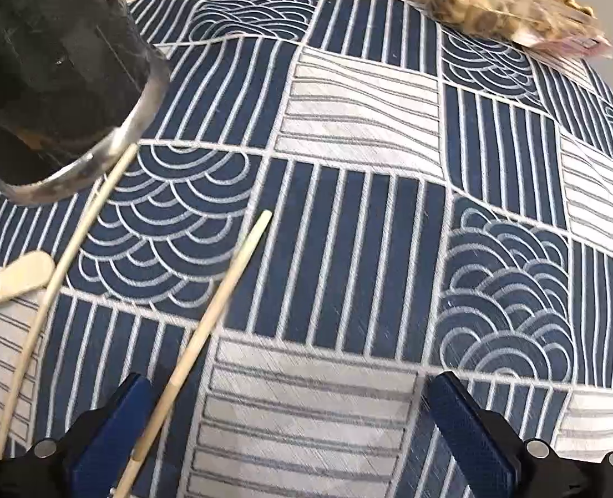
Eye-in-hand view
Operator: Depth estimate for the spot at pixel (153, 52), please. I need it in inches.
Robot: The depth is 5.9in.
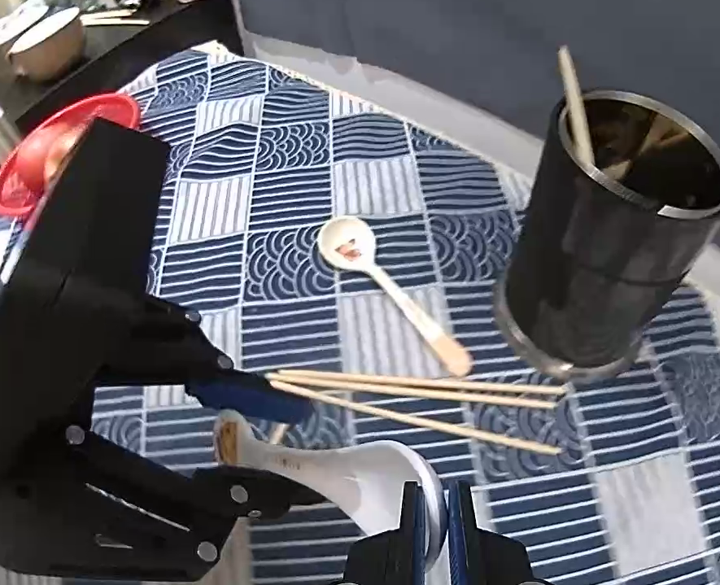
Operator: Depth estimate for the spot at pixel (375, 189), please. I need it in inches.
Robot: The depth is 16.7in.
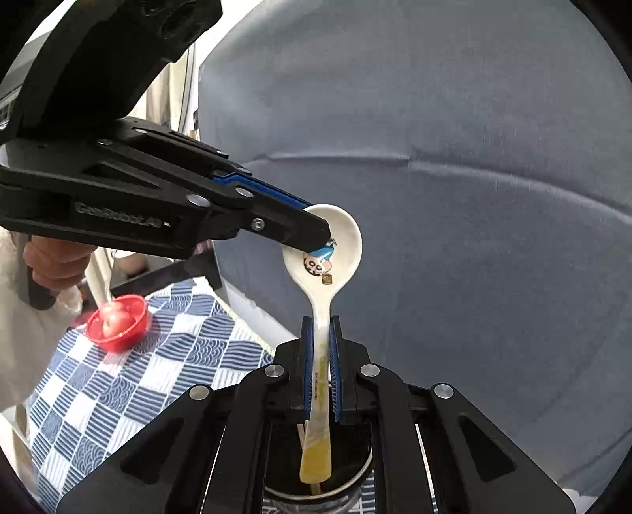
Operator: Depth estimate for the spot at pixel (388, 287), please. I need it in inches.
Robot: The depth is 9.0in.
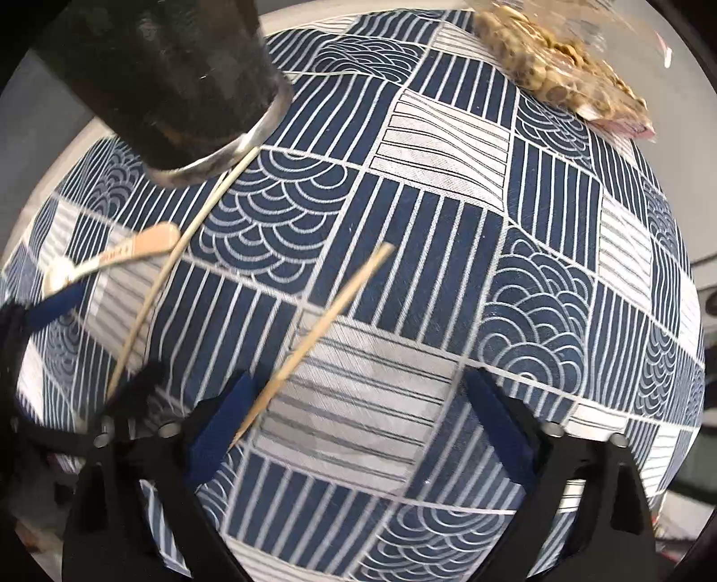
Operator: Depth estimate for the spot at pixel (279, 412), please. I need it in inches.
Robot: The depth is 4.4in.
